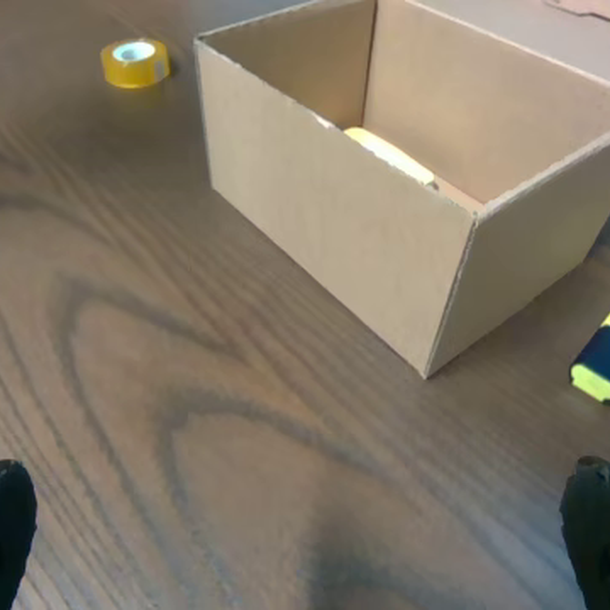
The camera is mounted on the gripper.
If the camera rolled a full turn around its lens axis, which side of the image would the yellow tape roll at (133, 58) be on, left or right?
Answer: left
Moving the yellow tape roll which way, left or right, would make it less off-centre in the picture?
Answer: right
